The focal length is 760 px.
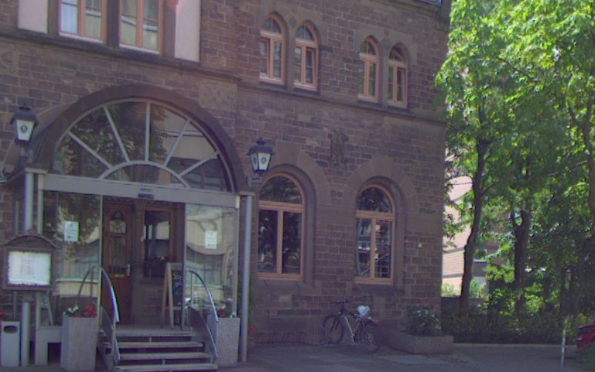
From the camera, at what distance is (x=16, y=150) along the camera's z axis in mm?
13551

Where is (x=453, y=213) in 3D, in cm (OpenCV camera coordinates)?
(661, 116, 3251)

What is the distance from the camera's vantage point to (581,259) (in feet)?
115

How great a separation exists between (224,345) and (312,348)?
120 inches

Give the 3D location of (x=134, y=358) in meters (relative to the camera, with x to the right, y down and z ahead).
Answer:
(-2.62, 2.65, 11.97)

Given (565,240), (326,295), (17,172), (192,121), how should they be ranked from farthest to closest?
(565,240), (326,295), (192,121), (17,172)

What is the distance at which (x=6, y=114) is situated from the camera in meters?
13.5

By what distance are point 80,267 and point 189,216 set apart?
228 cm

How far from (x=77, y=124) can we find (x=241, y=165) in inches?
138

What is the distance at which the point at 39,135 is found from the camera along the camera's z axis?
38.1 ft

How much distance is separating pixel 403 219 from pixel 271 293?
3.91 m

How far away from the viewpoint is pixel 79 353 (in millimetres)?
11037

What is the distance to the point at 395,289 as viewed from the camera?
17929mm

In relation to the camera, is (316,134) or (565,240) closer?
(316,134)

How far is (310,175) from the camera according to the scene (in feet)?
55.8

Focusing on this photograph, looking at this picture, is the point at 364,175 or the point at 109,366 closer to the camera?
the point at 109,366

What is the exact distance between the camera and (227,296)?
13056 mm

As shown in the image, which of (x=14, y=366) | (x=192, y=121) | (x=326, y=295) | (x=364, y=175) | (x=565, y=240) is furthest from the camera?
(x=565, y=240)

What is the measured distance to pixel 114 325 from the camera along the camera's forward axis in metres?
12.2

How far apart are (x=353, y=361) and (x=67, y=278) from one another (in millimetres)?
5383

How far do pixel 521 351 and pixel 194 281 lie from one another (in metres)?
9.77

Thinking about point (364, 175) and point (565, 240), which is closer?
point (364, 175)

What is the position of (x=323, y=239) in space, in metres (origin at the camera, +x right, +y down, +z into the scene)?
(0.58, 1.14, 17.02)
